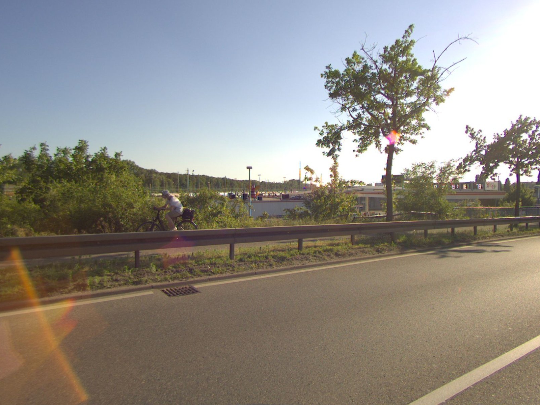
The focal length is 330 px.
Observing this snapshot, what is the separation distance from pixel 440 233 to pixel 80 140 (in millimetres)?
14412

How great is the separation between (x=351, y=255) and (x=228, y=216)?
17.6 feet

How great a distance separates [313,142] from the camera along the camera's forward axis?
1239 cm

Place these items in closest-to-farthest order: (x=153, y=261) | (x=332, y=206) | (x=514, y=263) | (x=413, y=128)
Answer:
1. (x=153, y=261)
2. (x=514, y=263)
3. (x=413, y=128)
4. (x=332, y=206)

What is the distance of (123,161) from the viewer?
12674 millimetres

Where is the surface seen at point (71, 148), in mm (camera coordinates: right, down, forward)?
(-7646, -1993, 12732)

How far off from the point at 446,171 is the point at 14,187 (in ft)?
71.0

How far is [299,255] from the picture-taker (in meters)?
7.59

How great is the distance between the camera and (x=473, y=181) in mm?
41629

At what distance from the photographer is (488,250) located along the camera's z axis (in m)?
10.2

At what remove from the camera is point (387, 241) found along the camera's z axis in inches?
395

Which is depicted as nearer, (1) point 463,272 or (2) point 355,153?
(1) point 463,272

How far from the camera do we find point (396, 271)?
6.82 metres

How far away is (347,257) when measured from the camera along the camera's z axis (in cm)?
817

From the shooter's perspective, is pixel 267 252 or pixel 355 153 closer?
pixel 267 252

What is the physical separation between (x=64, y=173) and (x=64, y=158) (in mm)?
518

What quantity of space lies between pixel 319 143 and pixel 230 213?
188 inches

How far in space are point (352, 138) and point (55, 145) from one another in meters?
11.3

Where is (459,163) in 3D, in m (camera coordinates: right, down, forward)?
(10.97, -2.17, 19.41)

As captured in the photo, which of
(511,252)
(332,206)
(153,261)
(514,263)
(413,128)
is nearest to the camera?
(153,261)

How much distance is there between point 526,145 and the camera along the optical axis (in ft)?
59.0

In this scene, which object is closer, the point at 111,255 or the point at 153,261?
the point at 153,261

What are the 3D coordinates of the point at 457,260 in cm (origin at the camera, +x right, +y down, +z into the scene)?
(470, 139, 836)
